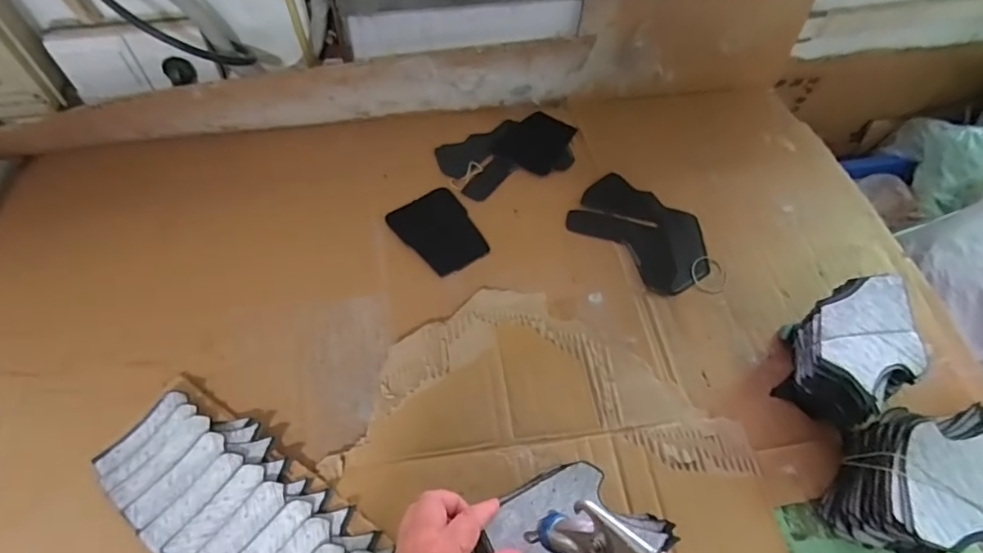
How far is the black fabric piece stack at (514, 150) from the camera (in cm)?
79.7
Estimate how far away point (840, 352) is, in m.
0.531
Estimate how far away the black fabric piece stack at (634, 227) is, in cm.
71.3
